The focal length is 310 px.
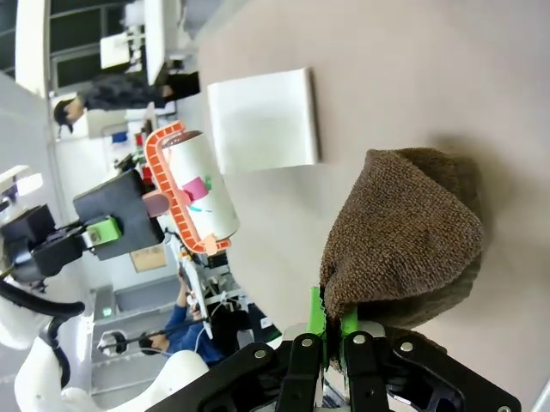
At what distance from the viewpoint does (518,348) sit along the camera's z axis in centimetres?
15.5

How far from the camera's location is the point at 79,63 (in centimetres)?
407.8

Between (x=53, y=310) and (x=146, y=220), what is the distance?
6.84 inches

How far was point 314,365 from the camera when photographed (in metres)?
0.087

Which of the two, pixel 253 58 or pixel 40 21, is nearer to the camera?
pixel 253 58

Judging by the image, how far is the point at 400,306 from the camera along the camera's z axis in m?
0.135

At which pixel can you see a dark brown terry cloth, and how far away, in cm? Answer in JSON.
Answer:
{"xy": [404, 236], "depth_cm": 11.1}

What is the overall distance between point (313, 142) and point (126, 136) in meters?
5.229

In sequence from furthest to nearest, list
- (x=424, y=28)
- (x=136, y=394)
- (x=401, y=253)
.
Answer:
(x=136, y=394), (x=424, y=28), (x=401, y=253)

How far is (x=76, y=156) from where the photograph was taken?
4471 millimetres

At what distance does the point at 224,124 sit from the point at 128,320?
5.206 meters

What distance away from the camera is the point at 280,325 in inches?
23.10

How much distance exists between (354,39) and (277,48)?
5.70 inches

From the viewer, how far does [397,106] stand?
0.223m

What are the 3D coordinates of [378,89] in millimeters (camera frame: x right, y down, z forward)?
(89, -104, 234)

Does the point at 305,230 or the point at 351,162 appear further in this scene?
the point at 305,230

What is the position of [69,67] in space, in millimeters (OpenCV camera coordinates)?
(-3326, -2451, 4021)

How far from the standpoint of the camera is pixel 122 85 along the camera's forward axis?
1.704 metres
